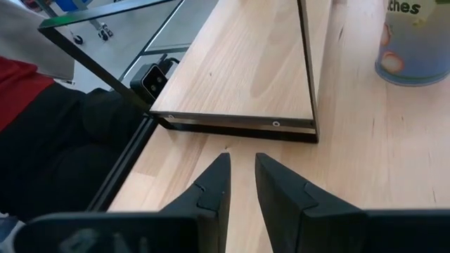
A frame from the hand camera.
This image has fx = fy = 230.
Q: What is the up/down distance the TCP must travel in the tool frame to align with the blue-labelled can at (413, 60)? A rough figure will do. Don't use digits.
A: four centimetres up
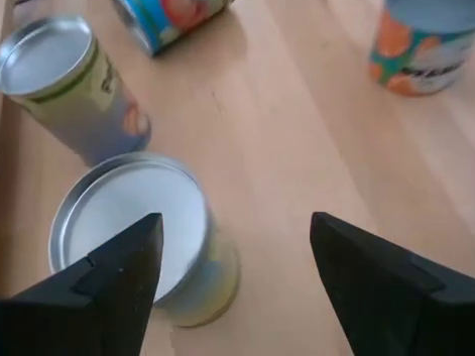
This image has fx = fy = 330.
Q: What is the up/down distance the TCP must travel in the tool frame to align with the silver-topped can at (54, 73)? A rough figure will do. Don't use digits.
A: four centimetres up
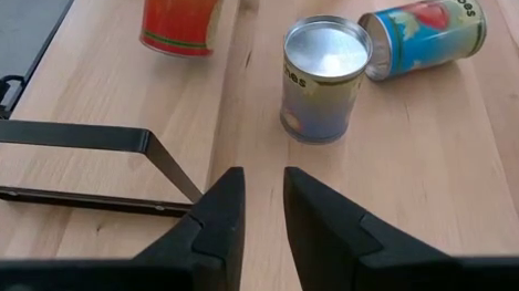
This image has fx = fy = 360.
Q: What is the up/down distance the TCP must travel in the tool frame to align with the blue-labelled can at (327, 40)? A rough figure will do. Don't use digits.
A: two centimetres up
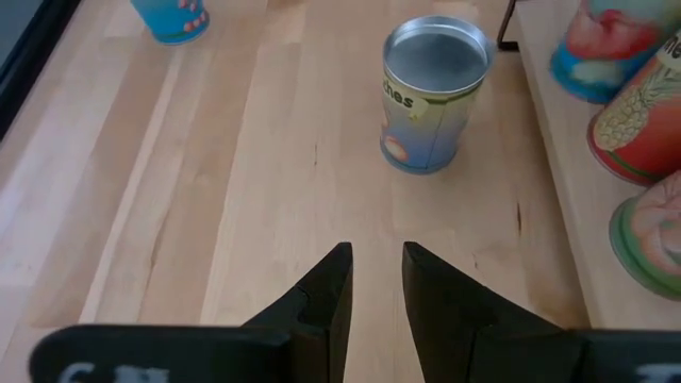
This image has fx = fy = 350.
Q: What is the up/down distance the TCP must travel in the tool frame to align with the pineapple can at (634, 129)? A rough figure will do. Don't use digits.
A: two centimetres up
